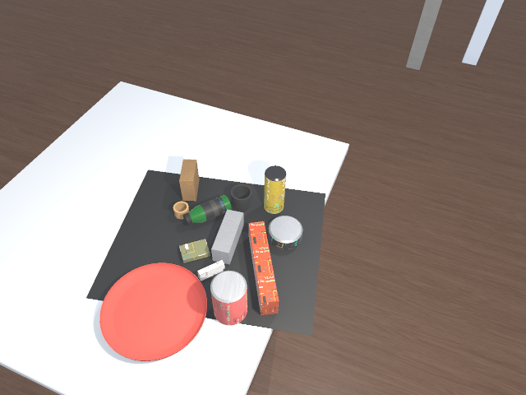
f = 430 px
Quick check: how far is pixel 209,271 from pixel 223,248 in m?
0.061
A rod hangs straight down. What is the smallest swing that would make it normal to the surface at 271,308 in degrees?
90
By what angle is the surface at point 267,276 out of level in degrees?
0
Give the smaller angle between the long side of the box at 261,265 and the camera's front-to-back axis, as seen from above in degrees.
9
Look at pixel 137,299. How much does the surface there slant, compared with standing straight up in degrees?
90
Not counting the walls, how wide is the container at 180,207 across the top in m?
0.030
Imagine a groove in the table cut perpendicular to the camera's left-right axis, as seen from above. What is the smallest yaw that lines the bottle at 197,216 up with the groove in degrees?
59
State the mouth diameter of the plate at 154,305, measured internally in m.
0.226
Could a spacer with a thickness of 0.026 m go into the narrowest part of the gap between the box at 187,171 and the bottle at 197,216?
Yes
